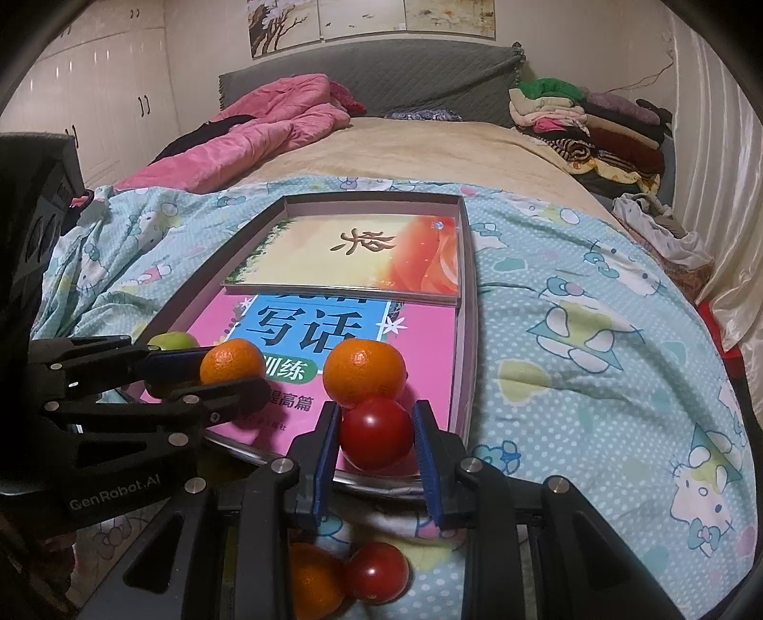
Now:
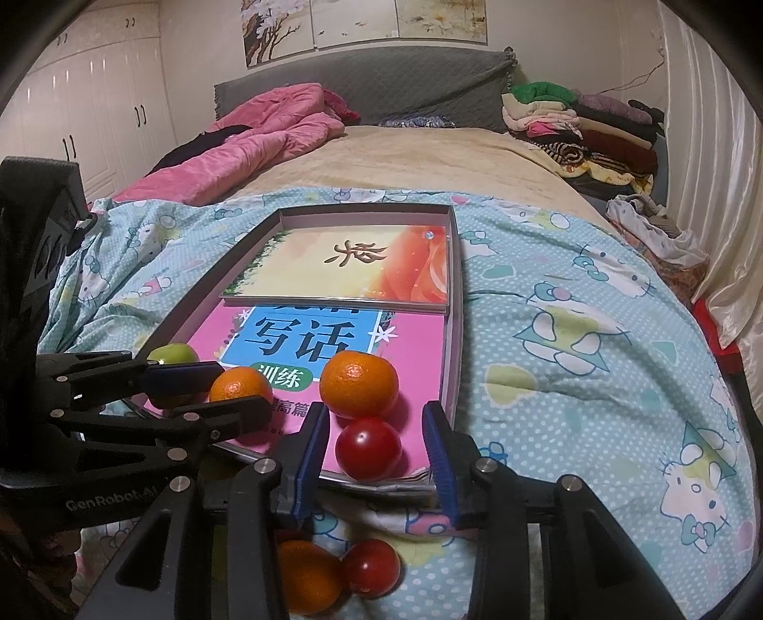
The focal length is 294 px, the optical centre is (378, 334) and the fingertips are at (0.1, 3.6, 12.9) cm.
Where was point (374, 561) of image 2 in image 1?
[381, 566]
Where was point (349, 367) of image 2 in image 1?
[354, 355]
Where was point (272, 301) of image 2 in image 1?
[275, 289]
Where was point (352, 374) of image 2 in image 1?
[357, 362]
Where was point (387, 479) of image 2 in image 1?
[396, 479]
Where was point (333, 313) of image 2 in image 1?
[339, 302]
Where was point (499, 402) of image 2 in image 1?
[512, 399]
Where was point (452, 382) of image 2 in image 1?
[466, 377]
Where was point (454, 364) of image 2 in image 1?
[468, 358]
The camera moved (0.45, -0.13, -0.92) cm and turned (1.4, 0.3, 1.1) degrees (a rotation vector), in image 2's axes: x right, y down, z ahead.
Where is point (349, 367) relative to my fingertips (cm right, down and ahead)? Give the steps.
Match in image 1: (354, 355)
Lens distortion: small
With the camera's turn undone = (354, 355) rotated by (-1.4, -0.3, -1.1) degrees = (353, 363)
Shift in x = 353 − 349 = 4 px, too small to triangulate
Depth ≈ 14.2 cm
Right of the camera = (x − centre x) × depth ÷ focal length = (349 − 378) × 14.2 ÷ 294 = -1.4 cm
Down from the camera = (y − centre y) × depth ÷ focal length = (367 − 334) × 14.2 ÷ 294 = 1.6 cm
From the fingertips = (right, down, depth) − fingertips = (-1.4, 1.6, 14.2) − (0.1, 3.6, 12.9) = (-1.5, -2.0, 1.3) cm
If I closed now, would that point be between the fingertips? no
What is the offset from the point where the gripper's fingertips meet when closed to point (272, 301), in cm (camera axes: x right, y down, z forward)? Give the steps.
Match in image 1: (275, 289)
Lens distortion: small
With the camera's turn undone = (275, 289) rotated by (-1.4, -0.3, -1.1) degrees = (273, 298)
Shift in y = 298 − 301 = -3 px, too small to triangulate
Depth ≈ 24.0 cm
Right of the camera ≈ -9.1 cm
Down from the camera ≈ -2.9 cm
From the fingertips = (right, down, depth) − fingertips = (-9.1, -2.9, 24.0) − (0.1, 3.6, 12.9) = (-9.2, -6.5, 11.1) cm
If I closed now, would that point be between the fingertips? no
